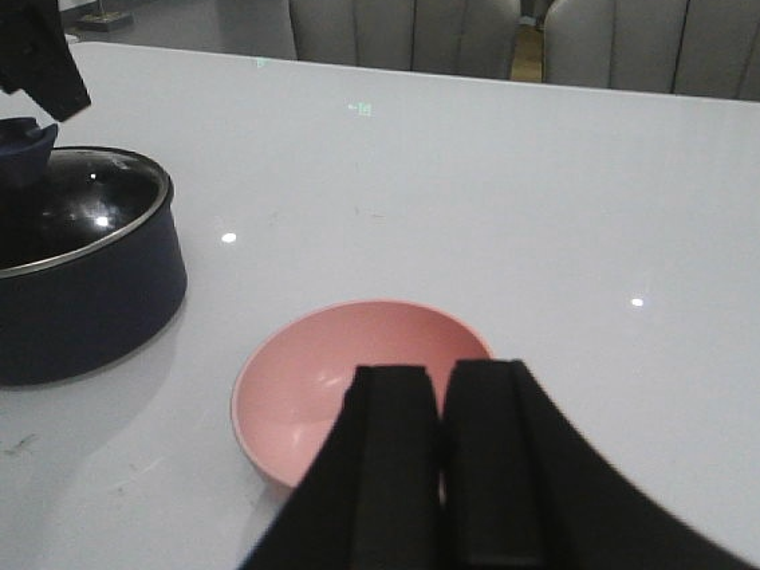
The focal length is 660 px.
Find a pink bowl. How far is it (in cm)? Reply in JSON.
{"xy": [292, 382], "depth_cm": 36.0}
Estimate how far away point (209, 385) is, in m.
0.414
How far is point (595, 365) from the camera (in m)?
0.425
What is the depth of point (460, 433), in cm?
9.3
